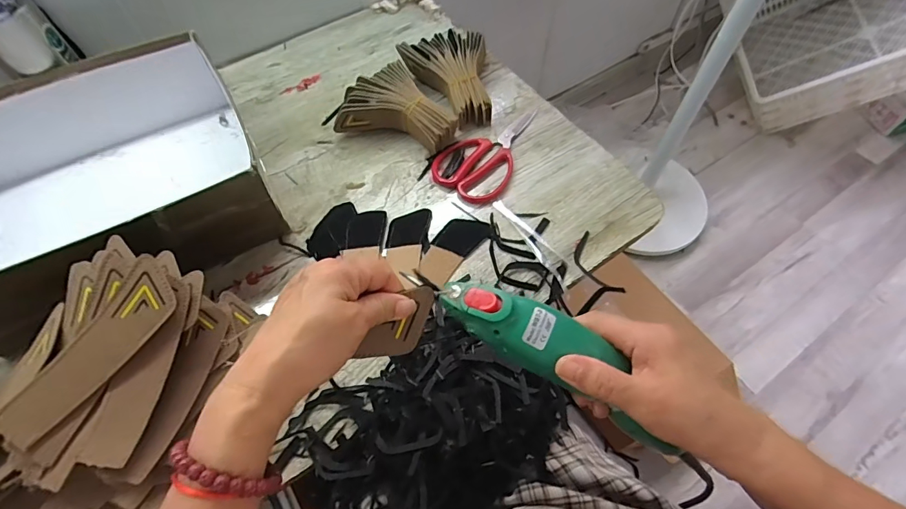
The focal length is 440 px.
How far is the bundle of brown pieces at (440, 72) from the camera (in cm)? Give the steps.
Edges: (467, 31), (467, 124)
Real size across the view ≈ 13.3 cm
Size in the image = 124 − 31 = 93 px
Distance from the camera = focal length × real size ÷ size in the image = 440 × 13.3 ÷ 93 = 62.9 cm
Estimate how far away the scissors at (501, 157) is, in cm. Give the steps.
Edges: (432, 161), (534, 118)
Real size across the view ≈ 14.8 cm
Size in the image = √((534 − 432)² + (161 − 118)²) = 111 px
Distance from the camera = focal length × real size ÷ size in the image = 440 × 14.8 ÷ 111 = 58.7 cm
